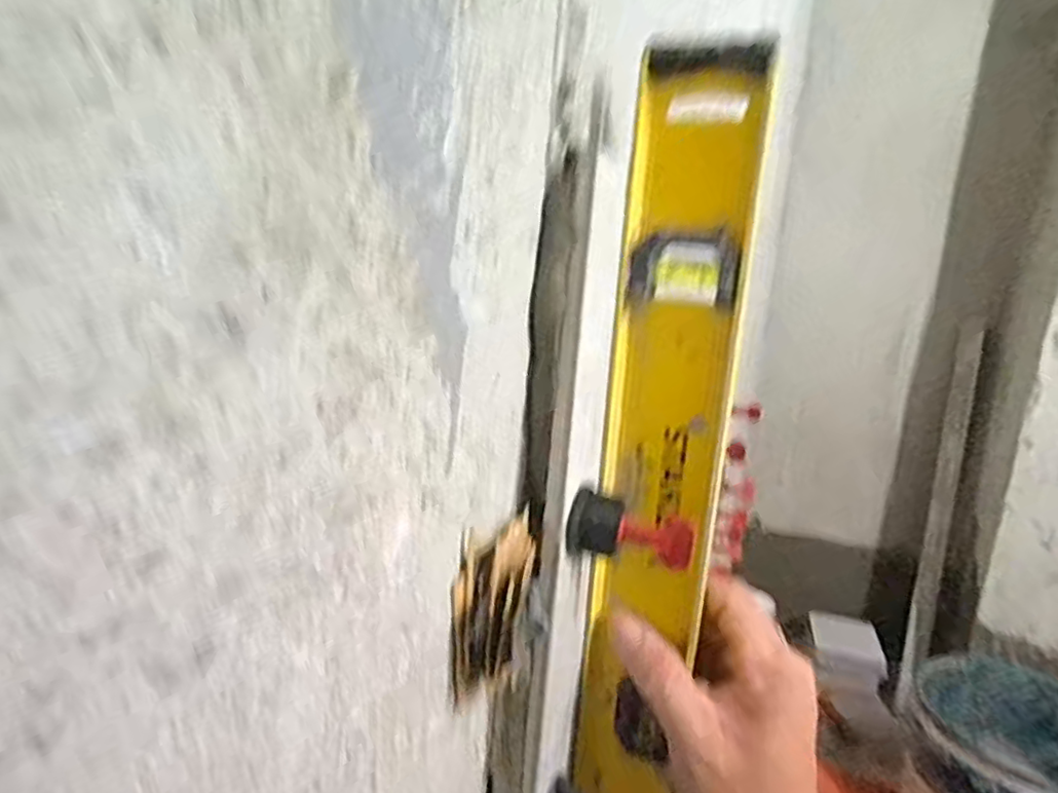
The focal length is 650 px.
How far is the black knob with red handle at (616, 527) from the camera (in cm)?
27.3
